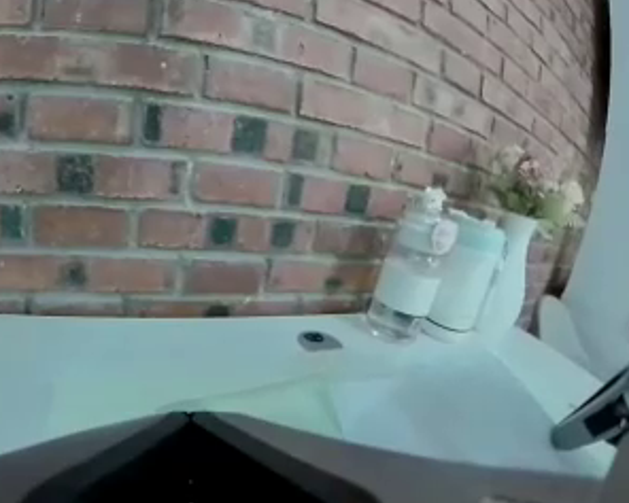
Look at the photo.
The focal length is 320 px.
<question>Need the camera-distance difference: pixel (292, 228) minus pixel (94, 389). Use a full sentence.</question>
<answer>Taking pixel (94, 389) as the reference, pixel (292, 228) is farther away by 20.6 cm.</answer>
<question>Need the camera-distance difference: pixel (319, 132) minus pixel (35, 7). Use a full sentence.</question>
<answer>Taking pixel (35, 7) as the reference, pixel (319, 132) is farther away by 22.3 cm.</answer>
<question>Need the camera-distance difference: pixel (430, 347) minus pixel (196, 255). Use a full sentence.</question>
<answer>Taking pixel (196, 255) as the reference, pixel (430, 347) is farther away by 11.0 cm.</answer>
